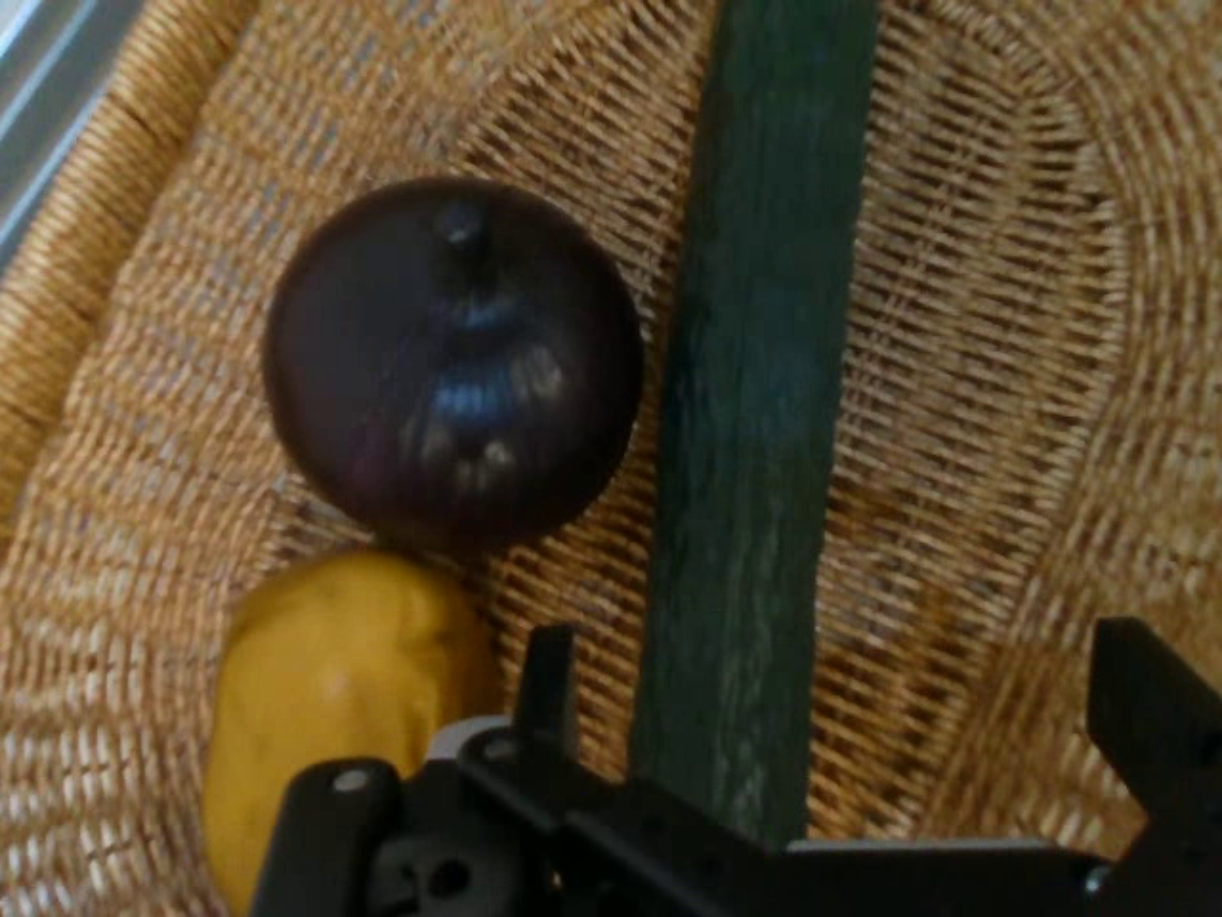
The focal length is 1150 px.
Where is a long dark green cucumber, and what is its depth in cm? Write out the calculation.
Pixel: (755, 404)
Edge pixels: (664, 408), (835, 423)
Size in the image = sqrt((835 - 664)**2 + (423 - 408)**2) = 172 px
Physical size ~ 3.6 cm
Distance from the camera = focal length * physical size / size in the image = 1150 * 3.6 / 172 = 24.1 cm
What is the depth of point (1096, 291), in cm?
27.4
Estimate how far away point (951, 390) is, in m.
0.274
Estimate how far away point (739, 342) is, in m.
0.238
